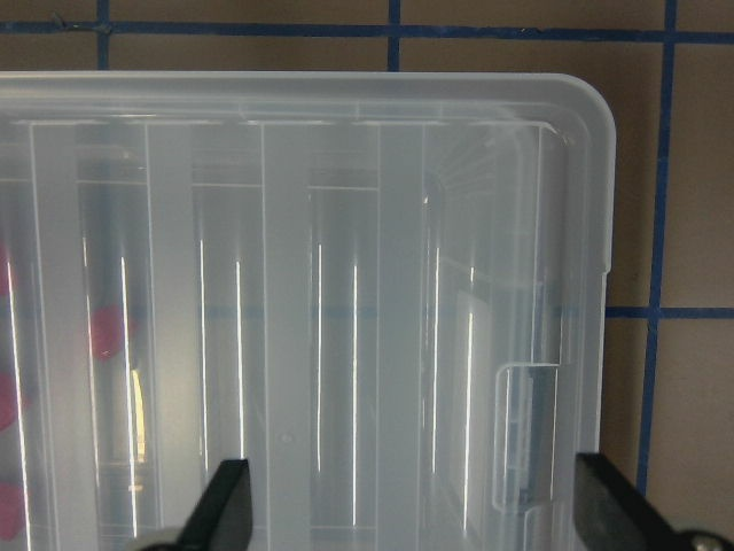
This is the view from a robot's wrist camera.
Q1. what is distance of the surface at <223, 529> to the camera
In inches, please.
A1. 4.7 in.

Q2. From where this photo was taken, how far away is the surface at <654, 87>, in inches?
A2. It's roughly 18.2 in from the lens.

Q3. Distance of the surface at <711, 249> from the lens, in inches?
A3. Around 18.9 in.

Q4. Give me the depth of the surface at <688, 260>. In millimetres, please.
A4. That's 480 mm.

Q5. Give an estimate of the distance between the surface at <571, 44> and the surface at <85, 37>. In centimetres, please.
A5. Roughly 41.2 cm in a straight line.

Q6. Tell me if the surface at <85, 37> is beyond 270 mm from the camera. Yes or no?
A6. yes

